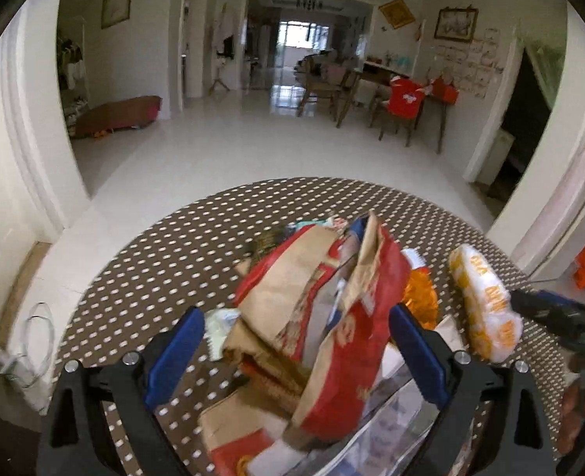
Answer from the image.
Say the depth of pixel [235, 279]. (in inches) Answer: Pixel [235, 279] has a depth from the camera of 7.9 in.
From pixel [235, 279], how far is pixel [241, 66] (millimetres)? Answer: A string stretched from pixel [235, 279] to pixel [241, 66] would measure 4459 mm.
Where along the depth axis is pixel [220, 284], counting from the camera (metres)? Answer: The camera is separated from pixel [220, 284] by 0.194 m.
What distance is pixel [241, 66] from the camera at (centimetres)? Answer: In camera coordinates, pixel [241, 66] has a depth of 335.3 cm.
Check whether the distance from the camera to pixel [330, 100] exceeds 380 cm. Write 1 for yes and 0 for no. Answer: 0
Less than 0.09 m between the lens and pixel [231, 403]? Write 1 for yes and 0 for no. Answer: 0
